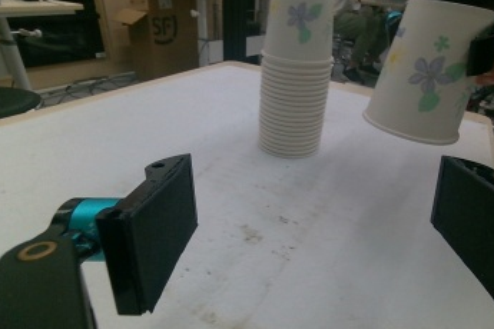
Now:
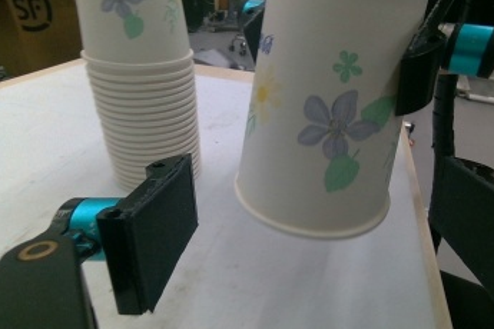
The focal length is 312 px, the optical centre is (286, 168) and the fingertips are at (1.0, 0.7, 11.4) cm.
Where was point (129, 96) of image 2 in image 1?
[290, 83]
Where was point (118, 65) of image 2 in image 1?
[288, 60]
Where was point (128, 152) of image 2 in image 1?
[278, 123]
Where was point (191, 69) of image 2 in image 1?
[329, 70]
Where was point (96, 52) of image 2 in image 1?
[275, 51]
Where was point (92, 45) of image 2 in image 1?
[273, 46]
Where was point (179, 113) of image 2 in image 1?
[317, 100]
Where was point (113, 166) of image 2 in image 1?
[261, 135]
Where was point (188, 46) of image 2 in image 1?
[331, 53]
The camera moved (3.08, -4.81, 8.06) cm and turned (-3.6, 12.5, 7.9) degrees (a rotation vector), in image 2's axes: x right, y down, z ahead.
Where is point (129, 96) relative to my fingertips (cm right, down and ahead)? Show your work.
In image 1: (290, 83)
Lens distortion: small
Corrected for the turn = (290, 83) rotated by (3.6, -12.5, -7.9) degrees = (207, 64)
Parallax in x = 207 - 129 = 78 px
Pixels from centre = 207 - 286 = -79 px
Depth = (focal length * move right - pixels from centre * move ahead) / parallax = (312 * 3.08 - (-79) * 8.06) / 78 = (960.96 - (-636.74)) / 78 = 1597.7 / 78 = 20.5 cm
Right of the camera = (x - centre x) * depth / focal length = (129 - 286) * 20.5 / 312 = -10.3 cm
Down from the camera = (y - centre y) * depth / focal length = (96 - 168) * 20.5 / 312 = -4.7 cm
From the fingertips = (right, down, depth) - fingertips = (-10.3, -4.7, 20.5) - (1.0, 0.7, 11.4) = (-11.3, -5.4, 9.1) cm
Between the fingers? no
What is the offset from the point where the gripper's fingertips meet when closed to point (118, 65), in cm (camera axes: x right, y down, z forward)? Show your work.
In image 1: (288, 60)
Lens distortion: small
Corrected for the turn = (288, 60) rotated by (3.6, -12.5, -7.9) degrees = (201, 40)
Parallax in x = 201 - 118 = 83 px
Pixels from centre = 201 - 286 = -85 px
Depth = (focal length * move right - pixels from centre * move ahead) / parallax = (312 * 3.08 - (-85) * 8.06) / 83 = (960.96 - (-685.1)) / 83 = 1646.06 / 83 = 19.8 cm
Right of the camera ~ -10.7 cm
Down from the camera ~ -6.7 cm
From the fingertips = (right, down, depth) - fingertips = (-10.7, -6.7, 19.8) - (1.0, 0.7, 11.4) = (-11.7, -7.4, 8.4) cm
Between the fingers? no
